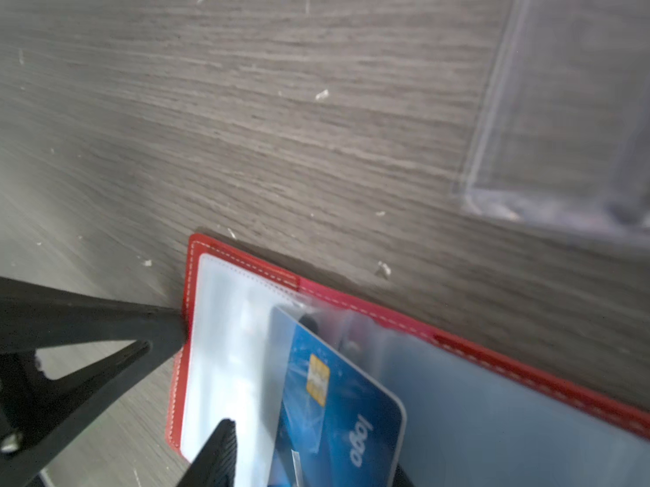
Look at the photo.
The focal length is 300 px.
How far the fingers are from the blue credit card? roughly 2.7 centimetres
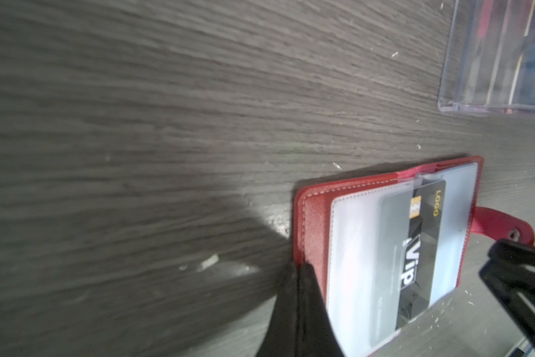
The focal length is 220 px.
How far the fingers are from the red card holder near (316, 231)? roughly 2.2 centimetres
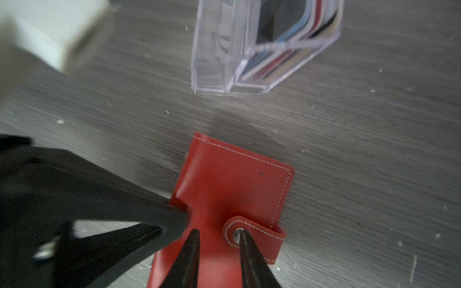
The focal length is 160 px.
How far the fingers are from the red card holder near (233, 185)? roughly 3.0 centimetres
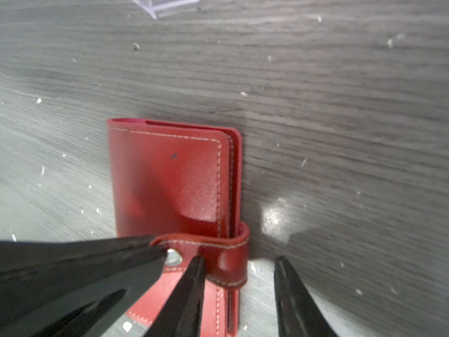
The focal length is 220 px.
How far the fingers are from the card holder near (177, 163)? roughly 4.8 centimetres
